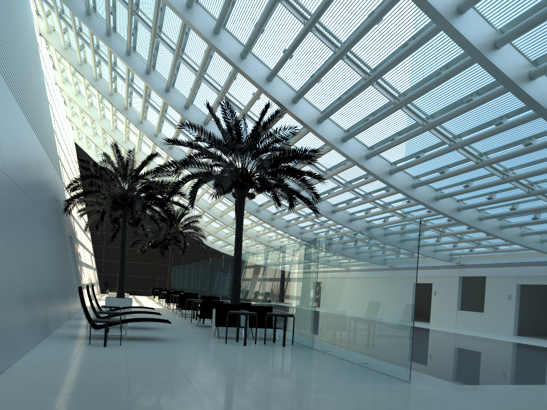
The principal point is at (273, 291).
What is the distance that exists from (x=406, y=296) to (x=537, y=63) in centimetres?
548

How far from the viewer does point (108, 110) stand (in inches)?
1046

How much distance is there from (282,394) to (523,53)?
8002 millimetres

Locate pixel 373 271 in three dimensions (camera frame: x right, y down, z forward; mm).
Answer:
(1871, -369, 8748)

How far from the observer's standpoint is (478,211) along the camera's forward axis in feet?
53.3

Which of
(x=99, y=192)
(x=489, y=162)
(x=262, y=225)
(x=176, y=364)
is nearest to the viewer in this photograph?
(x=176, y=364)

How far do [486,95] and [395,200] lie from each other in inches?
321

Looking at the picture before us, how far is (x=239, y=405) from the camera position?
17.6 feet

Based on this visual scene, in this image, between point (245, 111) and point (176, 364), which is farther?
point (245, 111)

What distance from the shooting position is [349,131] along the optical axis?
47.6 ft

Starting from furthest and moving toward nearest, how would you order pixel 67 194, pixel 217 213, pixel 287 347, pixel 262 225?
pixel 217 213 → pixel 262 225 → pixel 67 194 → pixel 287 347

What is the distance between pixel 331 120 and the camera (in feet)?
47.2

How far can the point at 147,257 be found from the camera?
42.5 metres

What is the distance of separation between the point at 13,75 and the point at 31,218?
13.2ft

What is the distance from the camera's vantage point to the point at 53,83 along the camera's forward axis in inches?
1029

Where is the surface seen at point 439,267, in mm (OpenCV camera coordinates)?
(8984, -1291, 25146)

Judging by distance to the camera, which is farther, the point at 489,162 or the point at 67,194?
the point at 67,194

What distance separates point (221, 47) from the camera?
13169 mm

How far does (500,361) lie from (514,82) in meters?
6.30

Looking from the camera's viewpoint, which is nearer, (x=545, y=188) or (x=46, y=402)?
(x=46, y=402)

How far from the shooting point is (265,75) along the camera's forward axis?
1359 cm

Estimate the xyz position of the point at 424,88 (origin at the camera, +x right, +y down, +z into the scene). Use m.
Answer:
(3.42, -4.60, 10.53)

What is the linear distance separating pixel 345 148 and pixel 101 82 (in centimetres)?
1542
